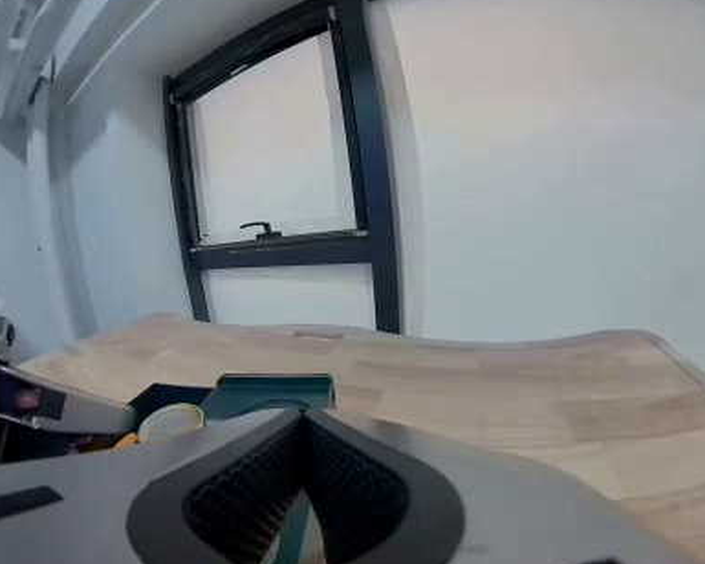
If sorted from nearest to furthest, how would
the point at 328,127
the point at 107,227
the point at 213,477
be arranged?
the point at 213,477, the point at 328,127, the point at 107,227

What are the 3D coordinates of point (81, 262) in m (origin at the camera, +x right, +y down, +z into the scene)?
(-1.456, -0.093, 1.080)

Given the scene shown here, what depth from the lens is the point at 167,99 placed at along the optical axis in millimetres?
898

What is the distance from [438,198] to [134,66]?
1.297 m

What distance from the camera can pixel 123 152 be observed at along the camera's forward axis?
78.6 cm

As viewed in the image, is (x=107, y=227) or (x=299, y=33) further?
(x=107, y=227)

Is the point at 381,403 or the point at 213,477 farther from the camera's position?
the point at 381,403

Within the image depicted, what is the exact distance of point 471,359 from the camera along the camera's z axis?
16.83 inches

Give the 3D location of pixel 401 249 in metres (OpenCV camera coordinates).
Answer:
(0.147, -0.094, 0.820)

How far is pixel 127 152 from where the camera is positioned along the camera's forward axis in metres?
0.798

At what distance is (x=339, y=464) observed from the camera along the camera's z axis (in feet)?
0.277

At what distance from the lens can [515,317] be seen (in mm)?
788

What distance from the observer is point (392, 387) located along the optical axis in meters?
0.380

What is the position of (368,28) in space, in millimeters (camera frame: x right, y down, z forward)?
(72, -735, 636)

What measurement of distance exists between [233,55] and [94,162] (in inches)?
30.53

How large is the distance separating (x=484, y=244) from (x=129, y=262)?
1253mm

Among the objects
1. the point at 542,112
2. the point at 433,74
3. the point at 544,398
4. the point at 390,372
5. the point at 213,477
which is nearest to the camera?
the point at 213,477

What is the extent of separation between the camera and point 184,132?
37.58 inches

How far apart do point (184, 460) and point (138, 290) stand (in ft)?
3.733

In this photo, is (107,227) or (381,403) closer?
(381,403)

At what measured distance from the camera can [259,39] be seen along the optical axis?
2.406ft

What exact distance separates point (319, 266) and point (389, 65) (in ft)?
2.246

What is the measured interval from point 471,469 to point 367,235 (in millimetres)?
772
